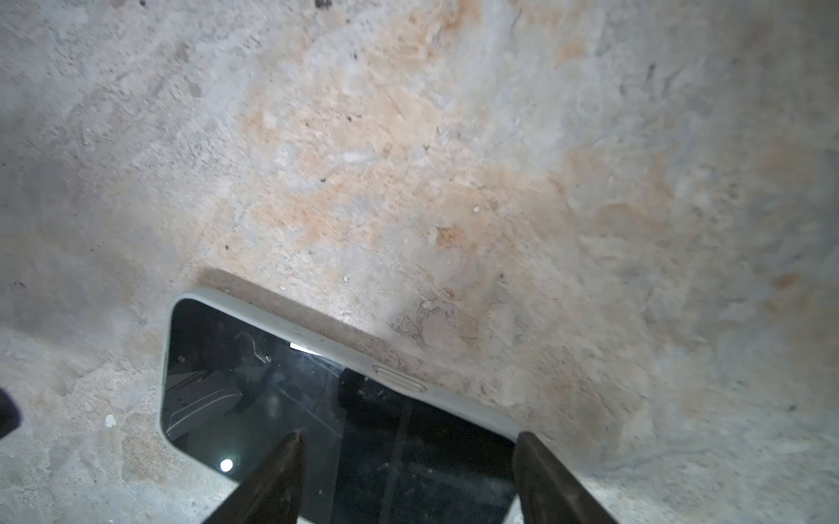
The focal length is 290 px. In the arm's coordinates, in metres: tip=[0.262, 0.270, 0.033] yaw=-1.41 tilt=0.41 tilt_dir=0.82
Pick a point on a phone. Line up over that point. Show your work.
Phone: pixel (409, 452)
Where the gripper would land: (409, 429)
Offset right in the picture: about 0.000 m
Offset up in the picture: about -0.009 m
Picture right, in the arm's axes = (cos(yaw), sin(yaw)) = (cos(-1.41), sin(-1.41)) = (0.160, -0.987)
Picture up, in the arm's axes = (-sin(yaw), cos(yaw)) = (0.987, 0.160)
Move = offset right * picture right + offset up * picture up = 0.000 * (0.160, -0.987) + (-0.009) * (0.987, 0.160) = (-0.009, -0.001) m
Goal = tip + move = (0.262, 0.270) + (-0.009, -0.001) = (0.253, 0.269) m
Length of the move = sqrt((-0.009)^2 + (-0.001)^2) = 0.009 m
Already lined up (within 0.02 m)? 0.009 < 0.02, so yes
